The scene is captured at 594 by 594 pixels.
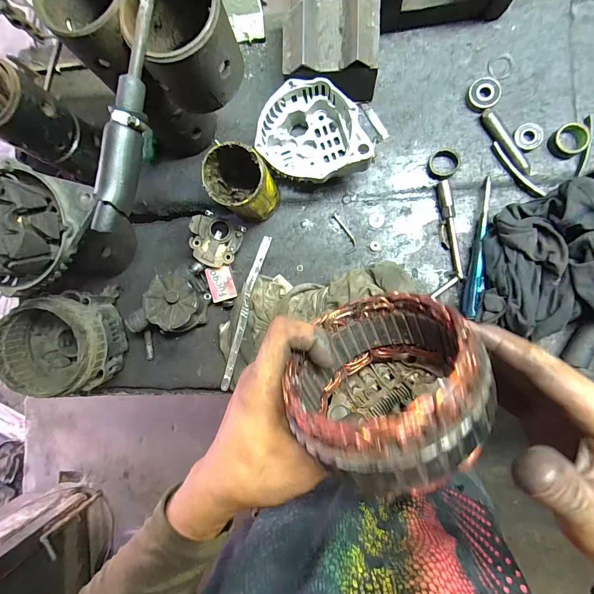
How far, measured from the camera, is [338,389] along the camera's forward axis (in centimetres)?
27.4

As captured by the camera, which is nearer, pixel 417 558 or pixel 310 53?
pixel 417 558

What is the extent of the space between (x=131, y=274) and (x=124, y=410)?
3.714ft

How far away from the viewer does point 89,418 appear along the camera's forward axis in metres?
1.44

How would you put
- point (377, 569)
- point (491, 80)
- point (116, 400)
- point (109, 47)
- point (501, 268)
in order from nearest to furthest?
point (377, 569), point (109, 47), point (501, 268), point (491, 80), point (116, 400)

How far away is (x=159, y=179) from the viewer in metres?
0.52

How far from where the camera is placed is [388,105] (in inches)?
18.86

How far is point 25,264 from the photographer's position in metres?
0.36

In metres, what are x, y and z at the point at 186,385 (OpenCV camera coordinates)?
(-0.175, 0.139, 0.523)

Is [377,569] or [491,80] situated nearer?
[377,569]

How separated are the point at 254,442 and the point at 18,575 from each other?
1488 millimetres

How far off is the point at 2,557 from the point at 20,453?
56.0 centimetres

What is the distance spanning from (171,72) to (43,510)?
164.8 centimetres

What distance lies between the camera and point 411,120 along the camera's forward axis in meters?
0.47

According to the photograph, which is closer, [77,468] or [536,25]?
[536,25]

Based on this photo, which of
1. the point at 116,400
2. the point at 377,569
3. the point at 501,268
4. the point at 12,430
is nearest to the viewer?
the point at 377,569

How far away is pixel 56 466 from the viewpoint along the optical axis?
1.47 meters

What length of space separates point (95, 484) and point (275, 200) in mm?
1633

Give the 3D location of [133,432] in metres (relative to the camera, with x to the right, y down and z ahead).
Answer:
(-0.715, 0.592, 1.450)

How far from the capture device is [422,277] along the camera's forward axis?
0.47 m

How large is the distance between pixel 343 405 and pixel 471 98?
17.74 inches

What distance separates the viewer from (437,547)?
10.75 inches

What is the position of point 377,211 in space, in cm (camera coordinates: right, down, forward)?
(11.5, -12.4, 47.8)
